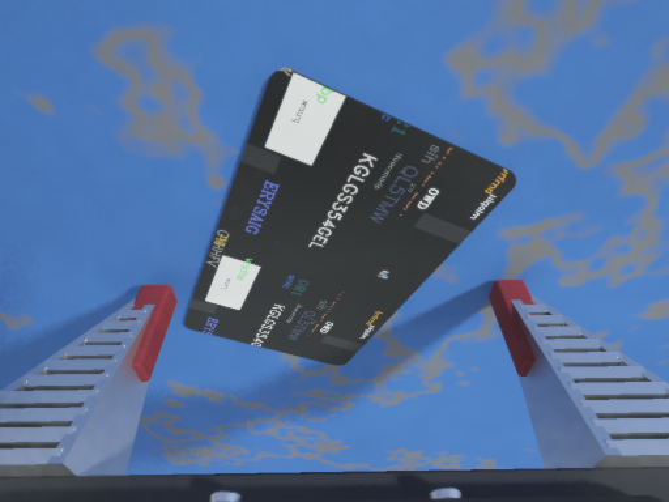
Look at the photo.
What's the camera depth reading for the card seen at 335,222? Give it in meters. Return JSON. Answer: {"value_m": 0.095}
At what distance from the camera does the spot at 207,378 appear? Give it in meters. Return JSON. Answer: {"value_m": 0.150}
How far away from the viewer does the spot at 222,425 sit? Give it in meters. Return JSON. Answer: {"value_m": 0.179}
Taking 0.1m as the threshold, is the spot at 208,447 beyond it from the camera? Return JSON. Answer: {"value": true}
Work out how much farther the spot at 363,403 lies from the camera than the spot at 166,93 does. Give it in meters. Return JSON. Answer: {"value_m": 0.088}
What's the length of the vector from the spot at 363,403 to the card seen at 335,222? Give it in meters. Return JSON. Answer: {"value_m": 0.095}
